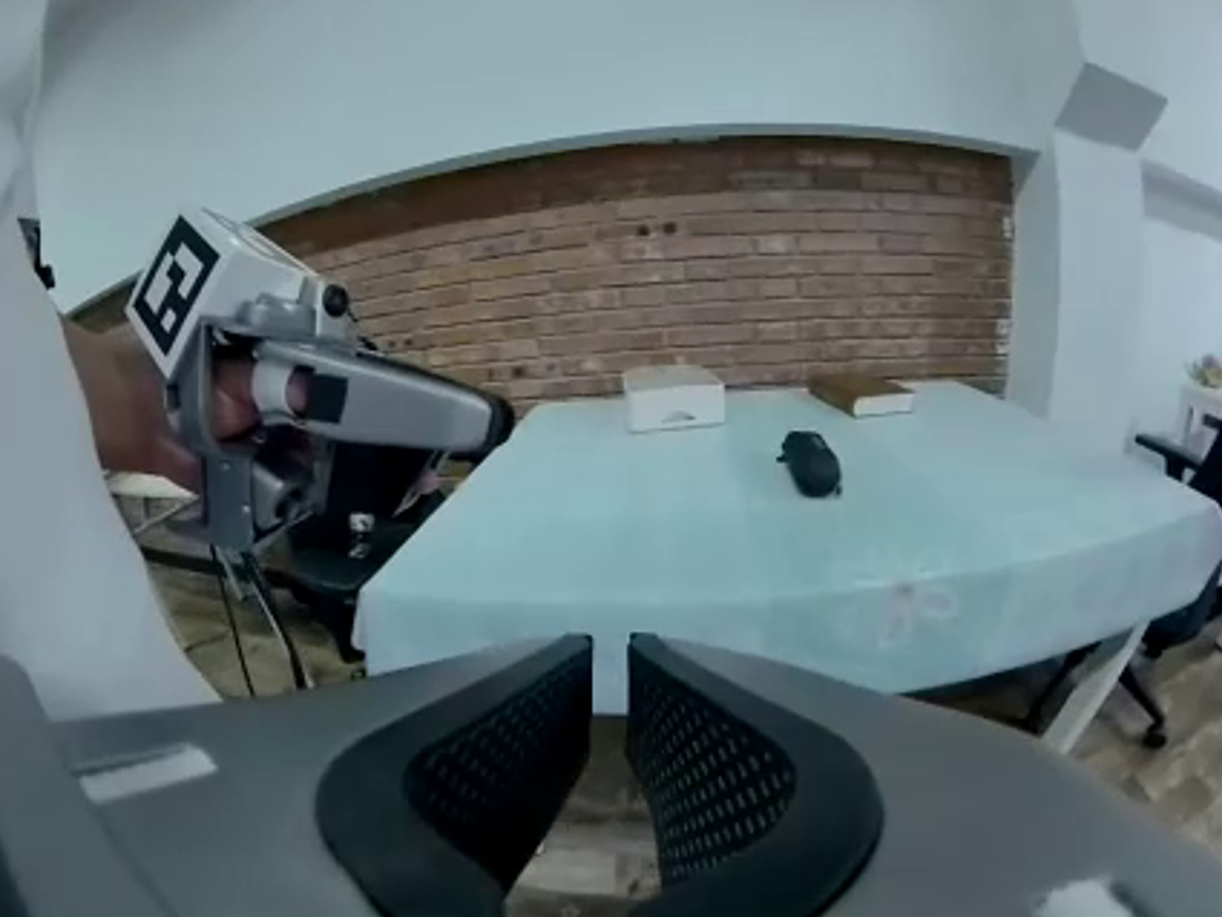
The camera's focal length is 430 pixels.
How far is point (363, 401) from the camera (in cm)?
15.9
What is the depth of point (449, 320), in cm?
121.4
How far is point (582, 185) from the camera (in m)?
1.072
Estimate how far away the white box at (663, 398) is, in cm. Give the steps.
Real span ≈ 19.6 cm
Edges: (628, 398), (723, 398)
Span in the image = 723 - 628 = 95 px
Depth = focal length * real span / span in the image = 430 * 19.6 / 95 = 88.7 cm
